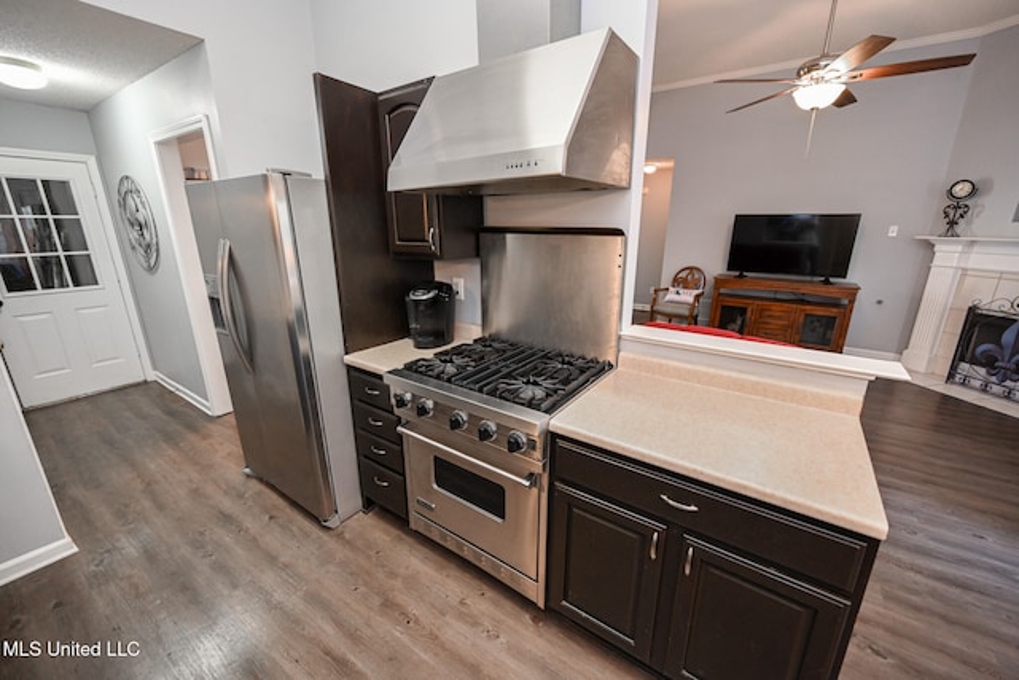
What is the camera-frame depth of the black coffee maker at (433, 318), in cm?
208.6
